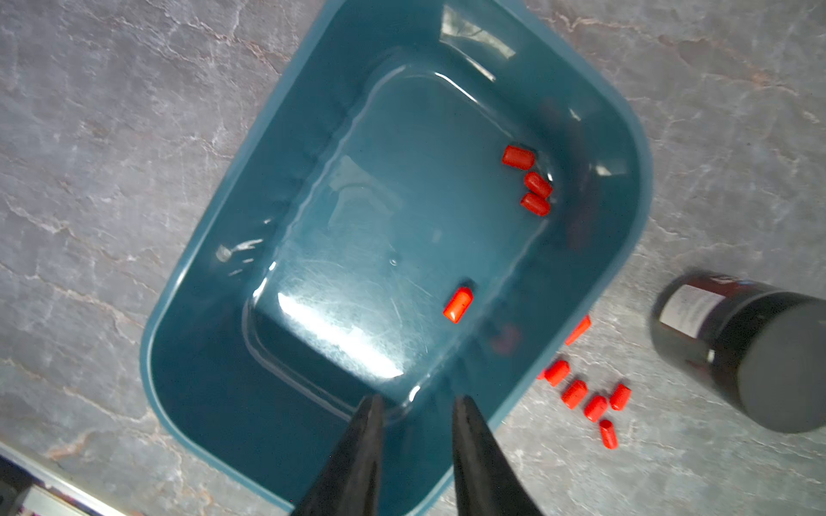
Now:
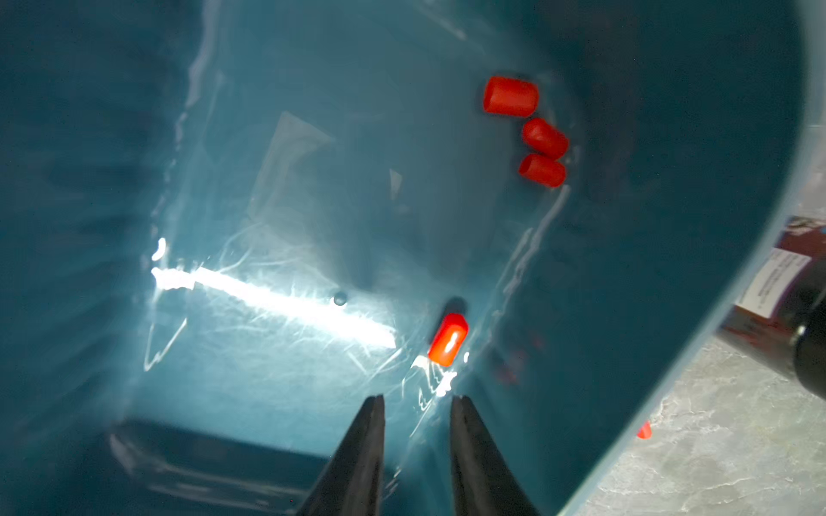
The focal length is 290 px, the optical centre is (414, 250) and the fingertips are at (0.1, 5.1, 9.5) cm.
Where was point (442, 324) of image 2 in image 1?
[455, 293]
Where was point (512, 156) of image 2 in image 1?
[516, 192]
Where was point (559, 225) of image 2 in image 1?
[541, 241]
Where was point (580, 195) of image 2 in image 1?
[556, 226]
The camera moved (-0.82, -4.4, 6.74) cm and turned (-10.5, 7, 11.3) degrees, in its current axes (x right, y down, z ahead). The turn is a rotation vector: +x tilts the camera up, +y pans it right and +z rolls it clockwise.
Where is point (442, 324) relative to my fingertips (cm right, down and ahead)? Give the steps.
Match in image 1: (455, 293)
Lens distortion: small
Corrected for the turn = (455, 293) rotated by (10.5, -7, -11.3) degrees = (422, 234)
Shift in y = 234 − 324 = -90 px
Pixels from centre = 234 − 250 = -16 px
Depth = (focal length × move down − pixels from centre × move ahead) ÷ shift = (290 × (-4.4) − (-16) × 6.74) ÷ (-90) = (-1276 − (-107.84)) ÷ (-90) = -1168.16 ÷ (-90) = 13.0 cm
Right of the camera ≈ 1.2 cm
Down from the camera ≈ 3.1 cm
From the fingertips = (right, down, depth) − fingertips = (1.2, 3.1, 13.0) − (0.1, 5.1, 9.5) = (1.1, -2.0, 3.5) cm
Between the fingers? no
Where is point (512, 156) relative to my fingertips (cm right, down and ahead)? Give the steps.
Match in image 1: (516, 192)
Lens distortion: small
Corrected for the turn = (516, 192) rotated by (10.5, -7, -11.3) degrees = (464, 121)
Shift in x = 464 − 512 = -48 px
Pixels from centre = 464 − 414 = 50 px
Depth = (focal length × move right − pixels from centre × move ahead) ÷ shift = (290 × (-0.82) − 50 × 6.74) ÷ (-48) = (-237.8 − 337) ÷ (-48) = -574.8 ÷ (-48) = 12.0 cm
Right of the camera ≈ 4.0 cm
Down from the camera ≈ -3.6 cm
From the fingertips = (right, down, depth) − fingertips = (4.0, -3.6, 12.0) − (0.1, 5.1, 9.5) = (3.9, -8.7, 2.5) cm
Between the fingers? no
